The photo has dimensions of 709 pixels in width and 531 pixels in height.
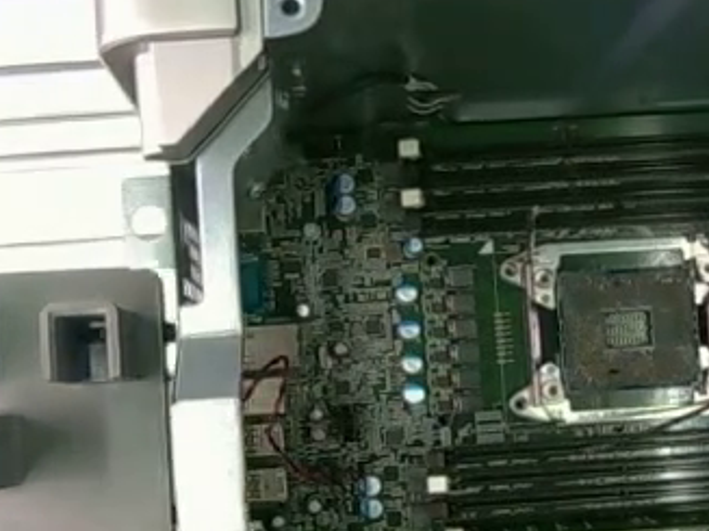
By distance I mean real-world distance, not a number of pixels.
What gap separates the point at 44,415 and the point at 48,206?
91mm

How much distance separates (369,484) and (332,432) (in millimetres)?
27

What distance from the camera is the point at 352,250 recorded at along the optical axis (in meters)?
0.364

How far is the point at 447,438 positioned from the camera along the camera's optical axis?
353 mm

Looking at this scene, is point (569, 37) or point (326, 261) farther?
point (326, 261)

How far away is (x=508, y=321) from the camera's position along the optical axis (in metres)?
0.361

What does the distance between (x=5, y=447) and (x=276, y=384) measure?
0.117 metres

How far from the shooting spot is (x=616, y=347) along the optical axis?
1.174ft

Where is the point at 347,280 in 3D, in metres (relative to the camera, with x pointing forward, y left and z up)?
(0.362, 0.003, -0.007)

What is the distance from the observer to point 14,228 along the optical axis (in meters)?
0.378

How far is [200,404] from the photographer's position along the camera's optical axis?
202 millimetres

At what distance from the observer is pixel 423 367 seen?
1.168 feet

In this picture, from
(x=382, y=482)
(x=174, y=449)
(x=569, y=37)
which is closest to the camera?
(x=174, y=449)

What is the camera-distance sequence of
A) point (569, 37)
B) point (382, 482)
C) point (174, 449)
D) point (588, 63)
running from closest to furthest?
point (174, 449)
point (569, 37)
point (588, 63)
point (382, 482)

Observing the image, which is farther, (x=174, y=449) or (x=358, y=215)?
(x=358, y=215)

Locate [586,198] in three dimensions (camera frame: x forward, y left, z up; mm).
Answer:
(367, -97, 28)

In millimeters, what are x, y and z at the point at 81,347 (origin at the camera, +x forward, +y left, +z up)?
(349, 112, -34)

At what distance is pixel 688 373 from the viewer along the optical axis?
1.170 feet

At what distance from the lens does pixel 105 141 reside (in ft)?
1.264

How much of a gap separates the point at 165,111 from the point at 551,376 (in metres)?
0.207

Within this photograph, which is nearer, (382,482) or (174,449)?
(174,449)

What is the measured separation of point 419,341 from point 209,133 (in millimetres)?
159

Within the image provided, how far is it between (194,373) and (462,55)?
14.7 cm
